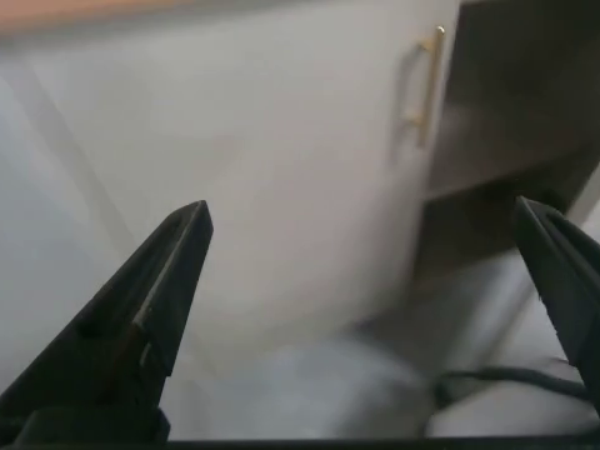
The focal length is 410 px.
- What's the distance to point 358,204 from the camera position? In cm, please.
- 53.6 cm from the camera.
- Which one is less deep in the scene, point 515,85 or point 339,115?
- It looks like point 339,115 is nearer.
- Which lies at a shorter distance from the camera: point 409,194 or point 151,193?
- I'd say point 151,193.
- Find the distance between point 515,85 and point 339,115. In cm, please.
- Around 58.8 cm, point to point.
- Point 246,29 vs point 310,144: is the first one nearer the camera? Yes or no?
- Yes
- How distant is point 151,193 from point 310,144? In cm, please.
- About 16.7 cm, straight-line.
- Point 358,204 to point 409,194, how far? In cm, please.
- Somewhere around 8.1 cm.
